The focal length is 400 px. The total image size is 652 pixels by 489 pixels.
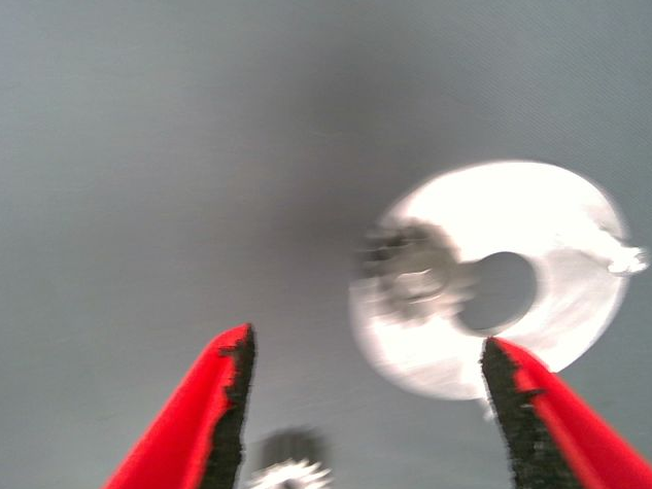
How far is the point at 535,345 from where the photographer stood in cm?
21.6

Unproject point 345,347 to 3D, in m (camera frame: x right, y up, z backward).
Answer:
(0.010, -0.054, -0.210)

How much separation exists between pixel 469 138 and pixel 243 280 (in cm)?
12.1

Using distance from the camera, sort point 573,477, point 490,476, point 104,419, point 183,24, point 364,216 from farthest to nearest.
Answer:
1. point 490,476
2. point 104,419
3. point 364,216
4. point 183,24
5. point 573,477

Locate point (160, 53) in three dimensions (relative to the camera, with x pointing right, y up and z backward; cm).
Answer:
(-6.3, 7.3, -15.3)

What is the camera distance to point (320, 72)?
6.28 inches

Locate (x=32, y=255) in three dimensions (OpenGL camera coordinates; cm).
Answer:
(-13.1, -0.5, -17.9)

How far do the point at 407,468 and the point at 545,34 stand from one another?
25.1cm

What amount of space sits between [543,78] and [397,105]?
2.49 inches

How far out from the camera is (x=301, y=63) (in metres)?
0.158

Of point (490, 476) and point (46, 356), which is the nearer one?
point (46, 356)

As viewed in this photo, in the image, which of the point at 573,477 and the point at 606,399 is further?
the point at 606,399

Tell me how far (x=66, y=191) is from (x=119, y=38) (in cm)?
6.7

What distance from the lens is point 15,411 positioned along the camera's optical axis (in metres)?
0.213

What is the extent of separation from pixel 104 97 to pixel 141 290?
0.283 feet

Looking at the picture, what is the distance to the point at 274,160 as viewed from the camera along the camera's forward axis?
17.1cm

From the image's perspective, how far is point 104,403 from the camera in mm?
215

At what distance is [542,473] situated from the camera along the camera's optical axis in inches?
2.58

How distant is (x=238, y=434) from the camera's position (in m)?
0.074

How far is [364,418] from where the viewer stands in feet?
0.764

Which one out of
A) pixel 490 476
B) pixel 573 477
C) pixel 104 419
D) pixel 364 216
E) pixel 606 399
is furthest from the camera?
pixel 490 476

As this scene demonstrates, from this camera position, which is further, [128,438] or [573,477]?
[128,438]

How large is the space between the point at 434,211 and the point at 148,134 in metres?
0.126
